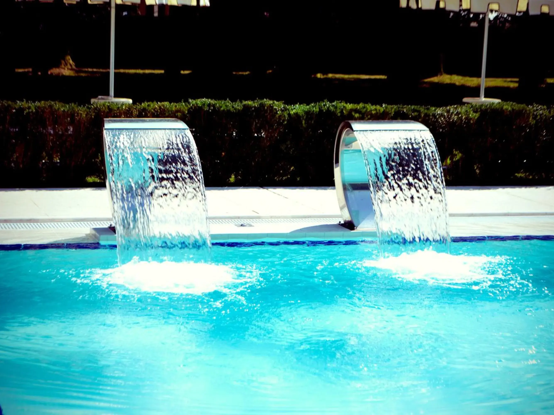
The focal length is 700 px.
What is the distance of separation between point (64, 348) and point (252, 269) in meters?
2.48

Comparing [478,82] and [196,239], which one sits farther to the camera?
[478,82]

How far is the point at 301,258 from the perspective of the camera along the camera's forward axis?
7.49 metres

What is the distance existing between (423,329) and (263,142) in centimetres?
605

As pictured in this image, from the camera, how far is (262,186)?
1120cm

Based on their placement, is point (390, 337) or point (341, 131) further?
point (341, 131)

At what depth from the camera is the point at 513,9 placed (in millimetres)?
13536

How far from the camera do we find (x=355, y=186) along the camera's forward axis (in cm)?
840

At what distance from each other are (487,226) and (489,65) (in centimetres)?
2338

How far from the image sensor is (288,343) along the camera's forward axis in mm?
5210

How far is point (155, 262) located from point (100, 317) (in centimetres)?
152

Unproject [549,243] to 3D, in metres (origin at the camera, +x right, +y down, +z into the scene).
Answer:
(3.21, 0.43, 8.25)

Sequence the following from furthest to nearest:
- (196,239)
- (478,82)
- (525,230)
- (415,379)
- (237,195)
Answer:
(478,82)
(237,195)
(525,230)
(196,239)
(415,379)

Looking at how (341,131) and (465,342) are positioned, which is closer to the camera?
(465,342)

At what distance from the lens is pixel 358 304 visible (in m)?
6.10

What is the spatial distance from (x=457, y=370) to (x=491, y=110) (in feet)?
25.4

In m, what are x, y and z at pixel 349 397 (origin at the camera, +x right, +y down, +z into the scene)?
(0.44, 1.16, 4.30)

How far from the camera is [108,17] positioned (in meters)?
28.6

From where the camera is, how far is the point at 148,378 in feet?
14.7

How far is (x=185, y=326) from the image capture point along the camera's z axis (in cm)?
549

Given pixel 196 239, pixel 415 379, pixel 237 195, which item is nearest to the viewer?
pixel 415 379

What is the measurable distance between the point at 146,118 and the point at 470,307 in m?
3.84

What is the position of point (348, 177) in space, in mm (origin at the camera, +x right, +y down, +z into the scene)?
(845, -357, 8366)
